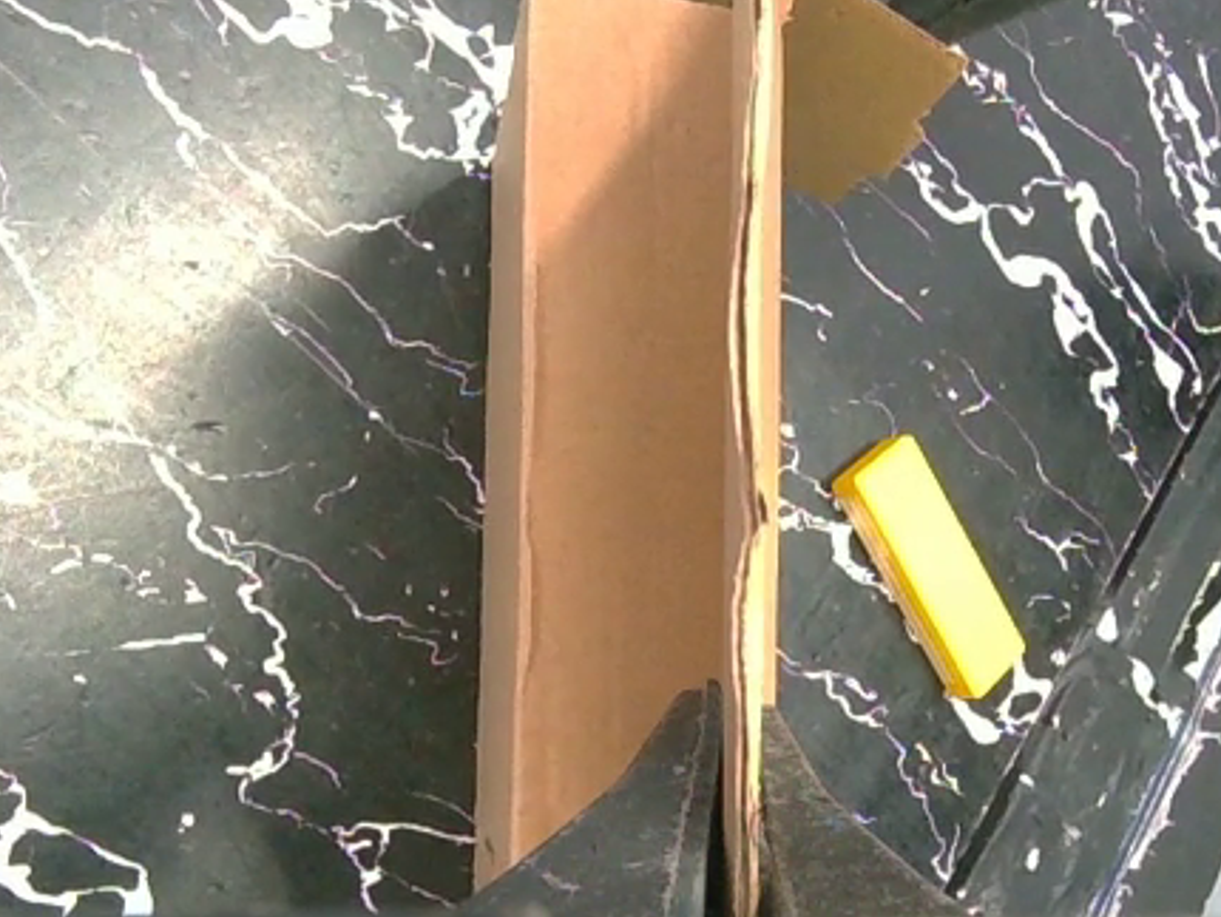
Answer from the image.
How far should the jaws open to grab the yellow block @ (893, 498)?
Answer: 3.1 centimeters
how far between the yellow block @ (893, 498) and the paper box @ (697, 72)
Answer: 18.0 centimeters
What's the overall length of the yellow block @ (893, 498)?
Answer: 8.9 centimeters
